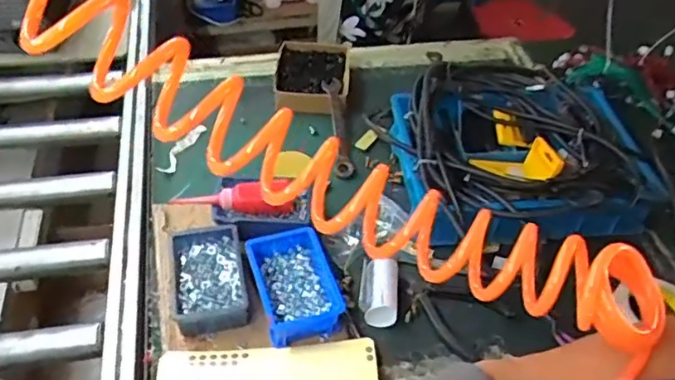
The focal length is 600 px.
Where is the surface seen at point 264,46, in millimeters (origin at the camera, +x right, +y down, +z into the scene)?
(-279, -550, 2299)

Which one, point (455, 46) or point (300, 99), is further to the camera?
point (455, 46)

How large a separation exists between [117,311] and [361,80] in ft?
2.196

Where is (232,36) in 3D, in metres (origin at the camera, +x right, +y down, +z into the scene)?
(-0.382, -0.557, 2.176)

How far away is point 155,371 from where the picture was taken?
734 millimetres

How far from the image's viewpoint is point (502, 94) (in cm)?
105.2

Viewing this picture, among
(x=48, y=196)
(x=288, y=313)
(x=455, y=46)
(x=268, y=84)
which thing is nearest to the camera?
(x=288, y=313)

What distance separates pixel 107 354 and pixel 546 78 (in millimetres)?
851

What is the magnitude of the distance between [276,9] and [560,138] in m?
1.485

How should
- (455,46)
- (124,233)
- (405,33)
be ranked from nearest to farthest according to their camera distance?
1. (124,233)
2. (455,46)
3. (405,33)

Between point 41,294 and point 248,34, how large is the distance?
114.3cm

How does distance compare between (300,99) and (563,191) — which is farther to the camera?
(300,99)

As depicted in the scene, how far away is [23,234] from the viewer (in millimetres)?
1193

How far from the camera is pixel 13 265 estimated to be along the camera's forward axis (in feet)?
2.912

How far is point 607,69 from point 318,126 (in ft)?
1.891

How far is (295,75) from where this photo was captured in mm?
1177

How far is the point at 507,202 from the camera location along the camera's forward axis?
862mm

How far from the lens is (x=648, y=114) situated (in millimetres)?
1207

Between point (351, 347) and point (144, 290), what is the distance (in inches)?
11.83

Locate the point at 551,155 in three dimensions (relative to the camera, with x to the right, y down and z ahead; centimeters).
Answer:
(33.4, -5.4, 93.5)

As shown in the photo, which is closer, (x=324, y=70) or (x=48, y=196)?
(x=48, y=196)

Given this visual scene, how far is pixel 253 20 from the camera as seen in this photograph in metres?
2.160

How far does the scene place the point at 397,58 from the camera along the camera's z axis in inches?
49.88
